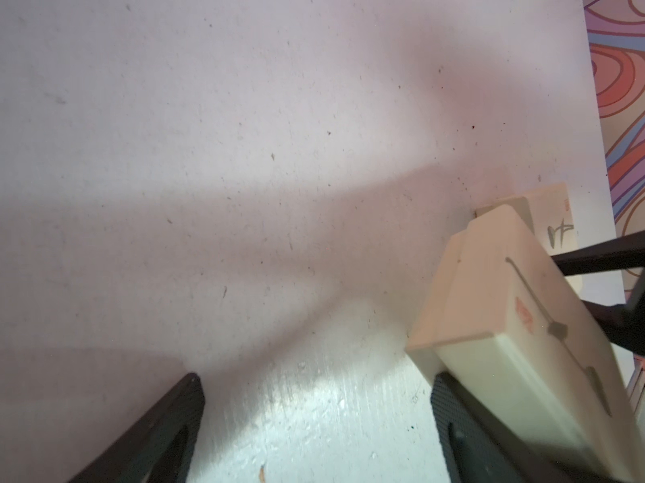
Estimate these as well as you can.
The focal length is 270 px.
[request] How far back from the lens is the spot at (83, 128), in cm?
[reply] 8.2 centimetres
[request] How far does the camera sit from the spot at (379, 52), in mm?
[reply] 163 millimetres
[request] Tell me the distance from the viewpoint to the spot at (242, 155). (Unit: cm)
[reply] 11.1 centimetres
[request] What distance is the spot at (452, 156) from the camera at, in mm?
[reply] 202 millimetres
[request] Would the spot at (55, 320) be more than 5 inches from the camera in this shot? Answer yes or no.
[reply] No
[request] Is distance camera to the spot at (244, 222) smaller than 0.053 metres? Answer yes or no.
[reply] No
